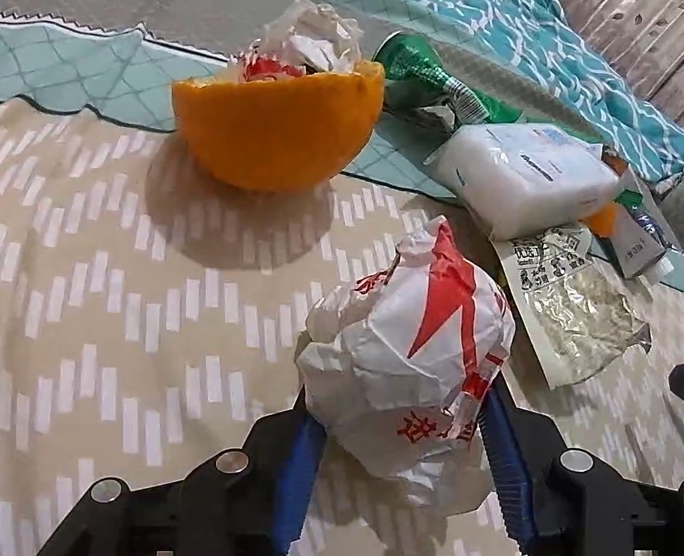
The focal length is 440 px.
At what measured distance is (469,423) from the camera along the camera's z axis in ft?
0.333

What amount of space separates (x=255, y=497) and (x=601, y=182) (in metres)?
0.230

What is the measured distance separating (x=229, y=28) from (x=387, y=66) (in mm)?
120

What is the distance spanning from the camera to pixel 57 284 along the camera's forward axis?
4.70 inches

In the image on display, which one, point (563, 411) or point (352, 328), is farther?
point (563, 411)

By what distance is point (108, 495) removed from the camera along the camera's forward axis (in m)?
0.068

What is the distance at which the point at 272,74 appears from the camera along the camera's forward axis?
0.493ft

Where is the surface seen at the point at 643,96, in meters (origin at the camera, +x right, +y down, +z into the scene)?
(1.072, -0.673, 1.196)

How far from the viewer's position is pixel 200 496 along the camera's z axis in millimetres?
69

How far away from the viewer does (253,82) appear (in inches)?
4.66

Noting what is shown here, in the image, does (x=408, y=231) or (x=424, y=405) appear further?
(x=408, y=231)

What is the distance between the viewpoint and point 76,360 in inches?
4.38

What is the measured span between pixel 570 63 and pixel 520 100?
621 millimetres

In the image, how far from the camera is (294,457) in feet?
0.274

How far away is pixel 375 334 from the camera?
0.091 m

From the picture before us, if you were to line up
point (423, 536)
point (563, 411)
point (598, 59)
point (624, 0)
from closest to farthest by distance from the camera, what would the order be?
point (423, 536), point (563, 411), point (598, 59), point (624, 0)

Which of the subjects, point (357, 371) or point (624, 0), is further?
point (624, 0)

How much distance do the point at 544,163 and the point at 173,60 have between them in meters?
0.209

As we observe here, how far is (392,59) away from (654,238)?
0.837ft

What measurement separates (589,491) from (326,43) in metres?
0.167

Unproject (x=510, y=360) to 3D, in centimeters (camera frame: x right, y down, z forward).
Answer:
(8.0, 4.0, 19.4)

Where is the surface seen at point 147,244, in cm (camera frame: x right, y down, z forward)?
(-7.0, -1.2, 14.4)

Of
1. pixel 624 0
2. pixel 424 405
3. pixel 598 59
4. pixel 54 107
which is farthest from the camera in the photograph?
pixel 624 0
